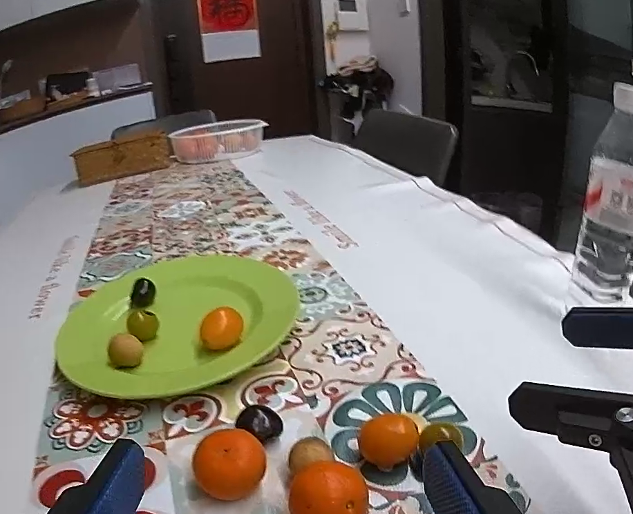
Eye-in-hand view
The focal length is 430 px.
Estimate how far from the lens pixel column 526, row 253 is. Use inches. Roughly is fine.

Roughly 19 inches from the viewpoint.

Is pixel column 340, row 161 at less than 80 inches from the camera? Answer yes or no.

Yes

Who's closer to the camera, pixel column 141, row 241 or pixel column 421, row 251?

Pixel column 421, row 251 is nearer the lens.

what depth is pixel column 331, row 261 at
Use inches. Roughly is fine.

I'd say 19 inches.

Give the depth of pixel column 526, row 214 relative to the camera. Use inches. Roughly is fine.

About 86 inches from the camera.

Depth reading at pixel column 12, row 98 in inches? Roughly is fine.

Maybe 67 inches.

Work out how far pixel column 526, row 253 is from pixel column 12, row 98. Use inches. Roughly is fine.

Straight line: 93 inches.

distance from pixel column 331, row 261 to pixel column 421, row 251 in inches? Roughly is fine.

Approximately 4 inches.

